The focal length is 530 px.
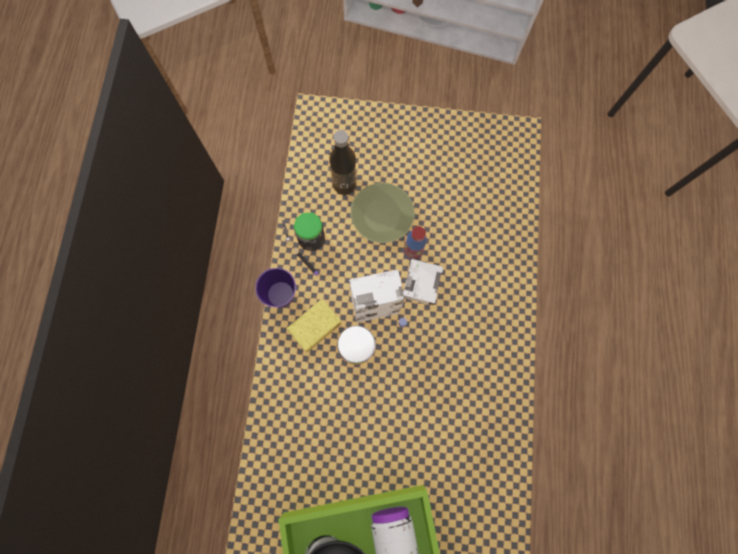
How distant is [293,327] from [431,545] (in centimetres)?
52.7

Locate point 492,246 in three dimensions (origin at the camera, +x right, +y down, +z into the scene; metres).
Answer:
(0.295, -0.072, 1.265)

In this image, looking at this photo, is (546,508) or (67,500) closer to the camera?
(67,500)

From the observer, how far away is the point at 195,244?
5.713ft

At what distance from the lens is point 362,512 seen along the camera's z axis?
3.647 ft

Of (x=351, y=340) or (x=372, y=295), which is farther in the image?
(x=351, y=340)

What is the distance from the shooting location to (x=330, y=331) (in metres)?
1.185

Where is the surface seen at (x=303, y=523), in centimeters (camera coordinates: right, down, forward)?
(-13.6, 51.5, 110.5)

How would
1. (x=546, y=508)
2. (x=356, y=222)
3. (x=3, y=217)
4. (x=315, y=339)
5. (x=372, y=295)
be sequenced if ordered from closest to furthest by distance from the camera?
(x=372, y=295) → (x=315, y=339) → (x=356, y=222) → (x=546, y=508) → (x=3, y=217)

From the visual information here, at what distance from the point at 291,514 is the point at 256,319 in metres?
0.895

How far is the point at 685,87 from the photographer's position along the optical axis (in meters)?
2.117

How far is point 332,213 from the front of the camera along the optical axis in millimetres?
1280

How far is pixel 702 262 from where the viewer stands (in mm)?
1935

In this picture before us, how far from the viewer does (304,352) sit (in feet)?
3.925

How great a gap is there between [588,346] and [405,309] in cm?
94.4

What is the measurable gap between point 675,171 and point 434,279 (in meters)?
1.372

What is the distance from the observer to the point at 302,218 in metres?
1.173
